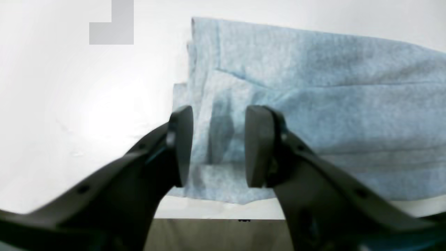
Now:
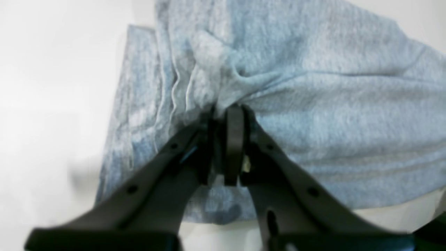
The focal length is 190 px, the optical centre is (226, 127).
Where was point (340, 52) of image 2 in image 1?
[331, 29]
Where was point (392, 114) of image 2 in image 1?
[387, 71]
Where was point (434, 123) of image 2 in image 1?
[434, 78]
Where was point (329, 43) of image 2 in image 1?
[321, 24]
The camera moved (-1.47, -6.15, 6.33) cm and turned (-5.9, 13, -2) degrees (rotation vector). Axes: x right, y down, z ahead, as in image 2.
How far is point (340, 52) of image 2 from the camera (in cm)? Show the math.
Same point in image 1: (331, 29)
Lens distortion: small
Without the rotation = (331, 29) rotated by (5.9, -13, 2) degrees = (288, 17)
Disparity in x = 288 − 340 = -52 px
Pixels from centre = 288 − 226 = 62 px
Depth = (focal length × move right − pixels from centre × move ahead) ÷ disparity = (190 × (-1.47) − 62 × 6.33) ÷ (-52) = (-279.3 − 392.46) ÷ (-52) = -671.76 ÷ (-52) = 12.9 cm
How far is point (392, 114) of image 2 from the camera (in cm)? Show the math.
Same point in image 1: (387, 71)
Lens distortion: small
Without the rotation = (387, 71) rotated by (5.9, -13, 2) degrees = (329, 63)
Disparity in x = 329 − 392 = -63 px
Pixels from centre = 329 − 226 = 103 px
Depth = (focal length × move right − pixels from centre × move ahead) ÷ disparity = (190 × (-1.47) − 103 × 6.33) ÷ (-63) = (-279.3 − 651.99) ÷ (-63) = -931.29 ÷ (-63) = 14.8 cm
